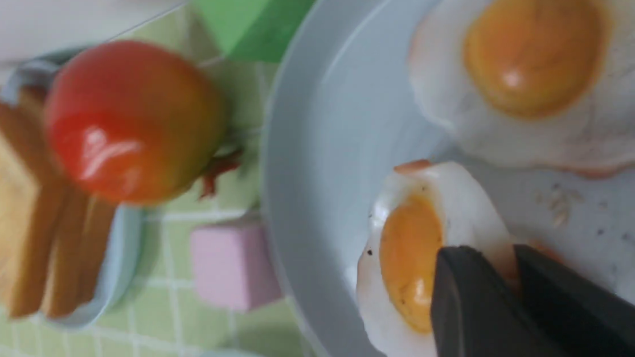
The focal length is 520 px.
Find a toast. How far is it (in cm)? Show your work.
Pixel: (11, 185)
Opposite edges: (2, 303), (18, 105)
Apparent size = √((18 - 2)² + (303 - 105)²) = 199 px
Real size ≈ 13.5 cm
Depth = focal length · real size / apparent size = 520 · 13.5 / 199 = 35.3 cm
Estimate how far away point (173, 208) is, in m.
0.310
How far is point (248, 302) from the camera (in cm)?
22.4
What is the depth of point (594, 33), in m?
0.150
